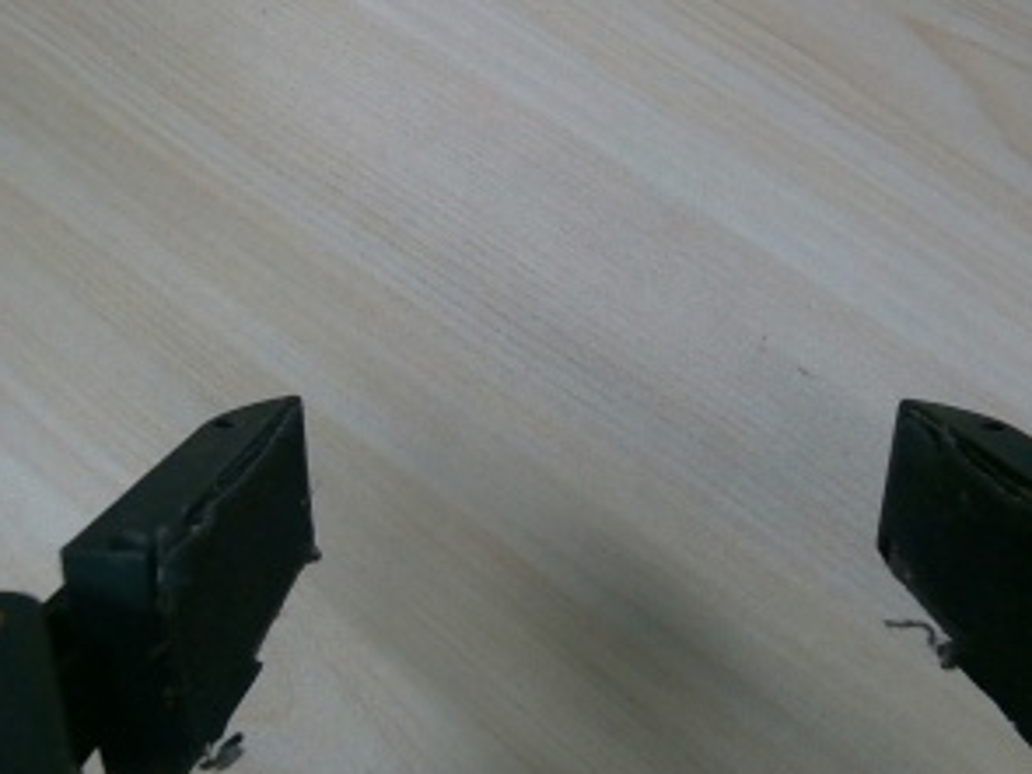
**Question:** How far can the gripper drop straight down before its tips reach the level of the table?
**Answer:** The drop is 3.8 cm.

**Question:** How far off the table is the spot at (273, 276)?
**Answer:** Its height is 0.0 cm.

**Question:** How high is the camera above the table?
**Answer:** It's 14.9 cm up.

